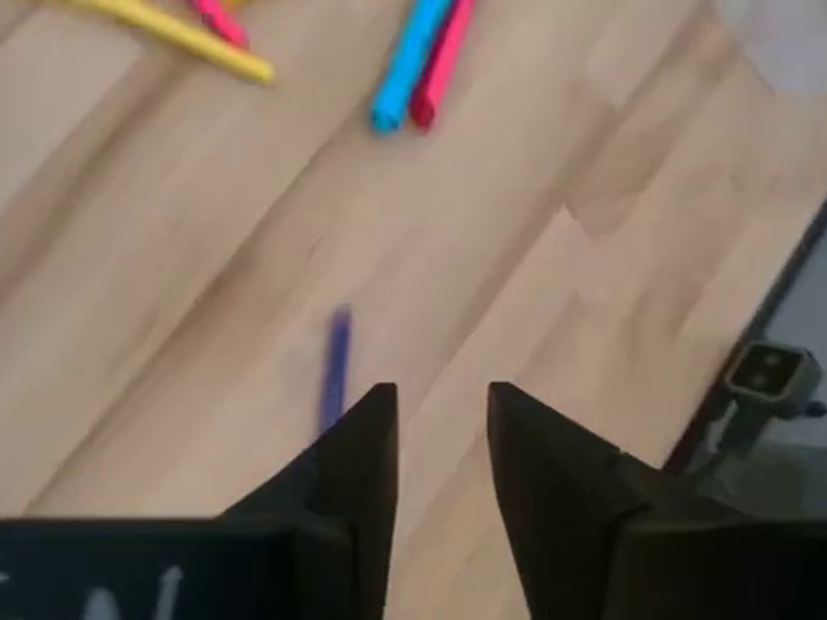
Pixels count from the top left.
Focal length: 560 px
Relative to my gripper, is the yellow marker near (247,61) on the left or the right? left
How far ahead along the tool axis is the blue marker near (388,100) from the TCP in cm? 22.4 centimetres
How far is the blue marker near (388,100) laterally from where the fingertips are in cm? 1.5 centimetres to the left
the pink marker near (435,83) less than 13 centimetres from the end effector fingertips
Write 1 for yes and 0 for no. 0
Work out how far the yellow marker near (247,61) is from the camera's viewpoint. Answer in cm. 27.8 centimetres
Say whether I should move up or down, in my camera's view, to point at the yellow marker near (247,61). up
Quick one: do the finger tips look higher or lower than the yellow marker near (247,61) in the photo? lower
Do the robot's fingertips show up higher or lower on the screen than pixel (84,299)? lower
